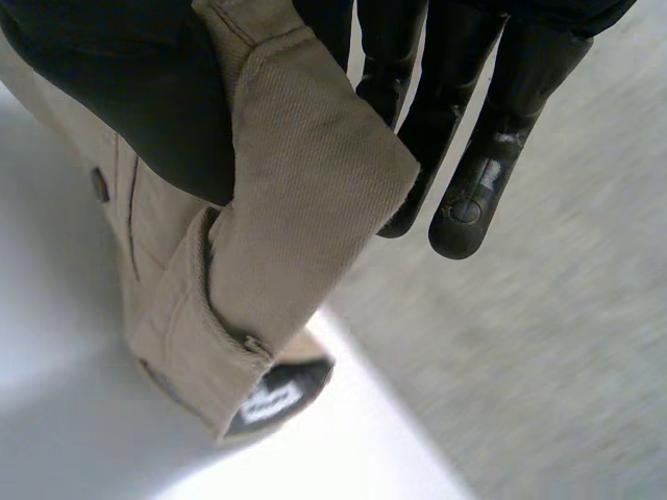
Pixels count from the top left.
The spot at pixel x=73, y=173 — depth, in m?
I'd say 0.540 m.
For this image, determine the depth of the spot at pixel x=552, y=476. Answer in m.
Approximately 0.599 m.
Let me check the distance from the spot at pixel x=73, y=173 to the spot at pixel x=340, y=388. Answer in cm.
roughly 49.0 cm
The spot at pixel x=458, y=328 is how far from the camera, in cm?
61.7 cm from the camera.
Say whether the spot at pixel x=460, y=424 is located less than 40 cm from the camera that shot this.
Nope
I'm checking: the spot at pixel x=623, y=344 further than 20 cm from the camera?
Yep
